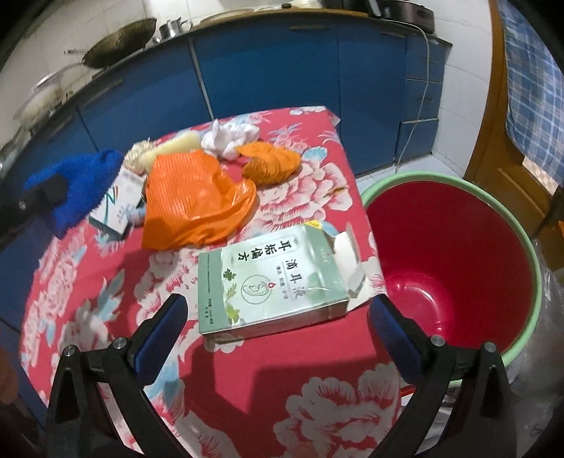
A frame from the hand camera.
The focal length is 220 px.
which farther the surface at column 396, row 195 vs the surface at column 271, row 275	The surface at column 396, row 195.
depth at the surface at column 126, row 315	144 mm.
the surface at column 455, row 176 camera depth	963 mm.
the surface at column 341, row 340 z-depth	114 mm.
